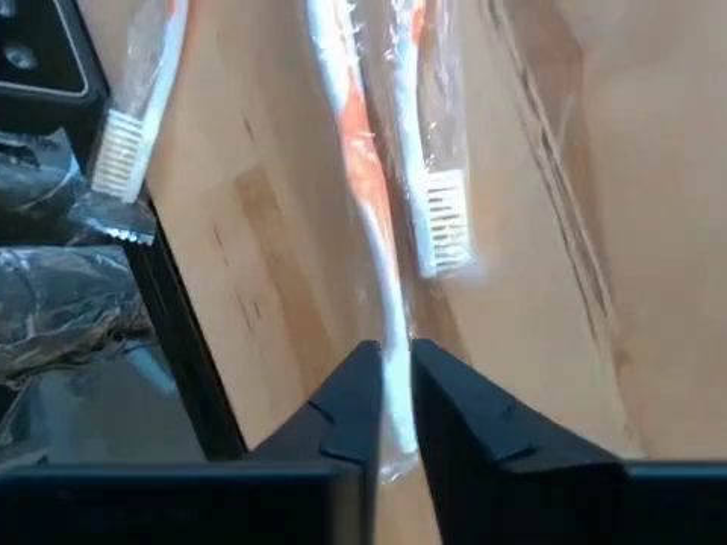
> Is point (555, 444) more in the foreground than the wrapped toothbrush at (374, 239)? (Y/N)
Y
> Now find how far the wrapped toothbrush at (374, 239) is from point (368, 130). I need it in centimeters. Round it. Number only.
3
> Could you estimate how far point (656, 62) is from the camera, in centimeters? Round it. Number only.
12
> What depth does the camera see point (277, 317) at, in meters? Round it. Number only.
0.17
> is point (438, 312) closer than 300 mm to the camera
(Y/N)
Y
